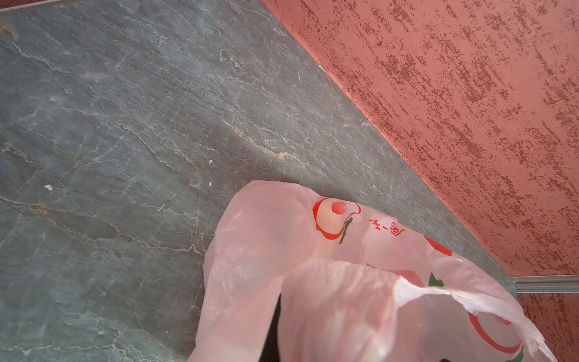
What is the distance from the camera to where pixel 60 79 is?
8.79 inches

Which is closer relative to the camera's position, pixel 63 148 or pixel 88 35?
pixel 63 148

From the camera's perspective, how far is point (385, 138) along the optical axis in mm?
553

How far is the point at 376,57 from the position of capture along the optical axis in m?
0.466

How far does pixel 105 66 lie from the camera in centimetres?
25.1

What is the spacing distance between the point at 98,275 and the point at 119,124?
0.145 metres

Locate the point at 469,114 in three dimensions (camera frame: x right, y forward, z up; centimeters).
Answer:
(38.6, 45.6, 13.3)

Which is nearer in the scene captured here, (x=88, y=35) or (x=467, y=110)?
(x=88, y=35)

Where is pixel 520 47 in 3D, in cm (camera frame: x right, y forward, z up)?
(39.4, 36.2, 21.1)

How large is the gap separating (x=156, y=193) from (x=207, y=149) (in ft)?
0.258

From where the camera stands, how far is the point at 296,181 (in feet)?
1.121

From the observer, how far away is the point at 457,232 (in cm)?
57.5

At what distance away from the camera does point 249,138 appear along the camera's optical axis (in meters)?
0.323

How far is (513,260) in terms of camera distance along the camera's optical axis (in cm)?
64.9

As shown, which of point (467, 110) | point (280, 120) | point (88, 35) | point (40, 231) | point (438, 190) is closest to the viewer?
point (40, 231)

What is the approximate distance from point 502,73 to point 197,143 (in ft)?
1.780

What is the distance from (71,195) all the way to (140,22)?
0.238 meters

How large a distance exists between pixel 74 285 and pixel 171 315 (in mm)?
80

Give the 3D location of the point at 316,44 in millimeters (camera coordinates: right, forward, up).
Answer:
(64, 504, 300)

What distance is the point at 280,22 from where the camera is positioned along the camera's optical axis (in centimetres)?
48.3

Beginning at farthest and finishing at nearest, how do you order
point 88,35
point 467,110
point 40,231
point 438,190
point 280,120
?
point 438,190 > point 467,110 > point 280,120 > point 88,35 > point 40,231

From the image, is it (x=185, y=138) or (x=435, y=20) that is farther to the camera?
(x=435, y=20)

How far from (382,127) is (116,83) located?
54.6 cm
